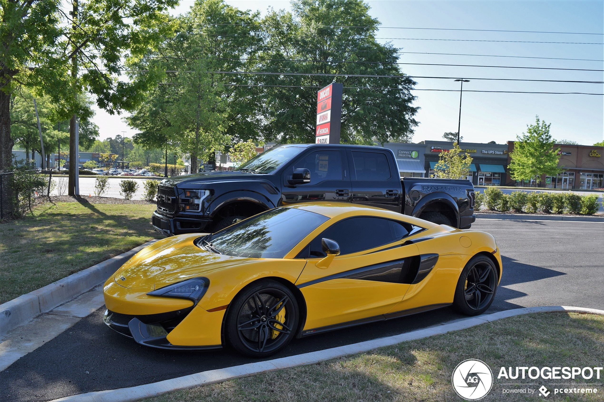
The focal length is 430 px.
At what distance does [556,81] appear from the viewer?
80.8 feet

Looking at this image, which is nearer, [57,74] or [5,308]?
[5,308]

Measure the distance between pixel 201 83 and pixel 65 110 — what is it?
6573mm

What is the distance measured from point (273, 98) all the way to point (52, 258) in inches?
1065

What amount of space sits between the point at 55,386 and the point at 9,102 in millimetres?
12014

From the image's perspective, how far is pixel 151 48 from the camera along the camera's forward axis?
46.4 feet

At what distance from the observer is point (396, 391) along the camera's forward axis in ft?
9.98

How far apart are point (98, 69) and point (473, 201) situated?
456 inches

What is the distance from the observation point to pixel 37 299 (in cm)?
463

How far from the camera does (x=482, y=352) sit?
3.75 meters

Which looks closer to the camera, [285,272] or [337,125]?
[285,272]

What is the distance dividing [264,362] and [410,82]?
1294 inches

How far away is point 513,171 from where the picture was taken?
184 ft

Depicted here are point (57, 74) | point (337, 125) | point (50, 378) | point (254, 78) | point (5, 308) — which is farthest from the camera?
point (254, 78)

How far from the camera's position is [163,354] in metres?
3.77

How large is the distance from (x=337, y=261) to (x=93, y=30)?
474 inches

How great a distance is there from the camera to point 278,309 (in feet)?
12.4

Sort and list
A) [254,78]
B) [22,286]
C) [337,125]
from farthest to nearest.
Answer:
[254,78], [337,125], [22,286]

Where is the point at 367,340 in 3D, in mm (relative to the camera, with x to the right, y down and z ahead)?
(653, 1388, 4293)

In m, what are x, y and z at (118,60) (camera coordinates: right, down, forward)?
(-5.55, -4.24, 13.01)

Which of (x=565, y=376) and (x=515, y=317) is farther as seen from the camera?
(x=515, y=317)

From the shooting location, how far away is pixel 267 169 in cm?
725

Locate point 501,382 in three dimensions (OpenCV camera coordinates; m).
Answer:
(1.52, 1.39, 3.29)
